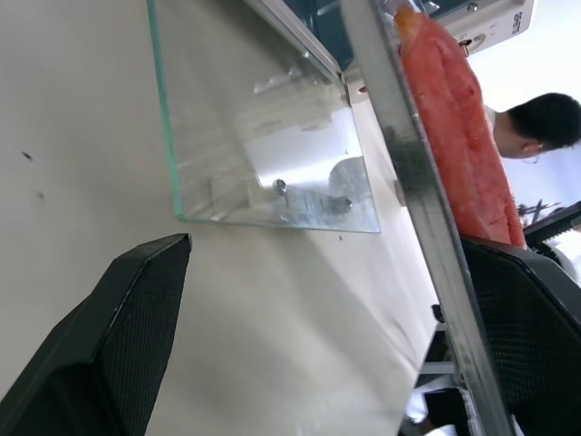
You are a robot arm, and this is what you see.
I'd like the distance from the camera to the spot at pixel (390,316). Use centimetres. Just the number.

34.6

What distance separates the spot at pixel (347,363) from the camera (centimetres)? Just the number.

25.9

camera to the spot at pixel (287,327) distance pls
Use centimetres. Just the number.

21.1

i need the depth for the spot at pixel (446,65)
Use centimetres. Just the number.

10.4

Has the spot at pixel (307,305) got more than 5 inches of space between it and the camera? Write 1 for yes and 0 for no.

1

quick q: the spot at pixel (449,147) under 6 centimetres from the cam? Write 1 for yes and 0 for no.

0

